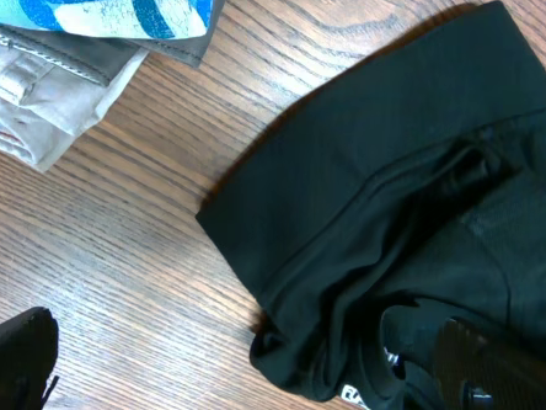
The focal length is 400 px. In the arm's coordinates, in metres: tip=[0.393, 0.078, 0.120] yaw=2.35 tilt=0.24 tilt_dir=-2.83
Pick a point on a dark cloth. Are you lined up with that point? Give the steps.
Dark cloth: at (415, 212)
Where the gripper would land: (222, 200)
Error right in the picture ≈ 0.102 m
Error up in the picture ≈ -0.006 m
Picture right, in the arm's axes = (cos(yaw), sin(yaw)) = (cos(2.35), sin(2.35)) = (-0.703, 0.711)
Picture up, in the arm's axes = (-sin(yaw), cos(yaw)) = (-0.711, -0.703)
Move = error right × picture right + error up × picture up = 0.102 × (-0.703, 0.711) + (-0.006) × (-0.711, -0.703) = (-0.067, 0.077) m
New position = tip + move = (0.393, 0.078) + (-0.067, 0.077) = (0.326, 0.155) m
Distance to move = √((-0.067)² + 0.077²) = 0.102 m
Lined up (within 0.02 m)? 0.102 ≥ 0.02, so no
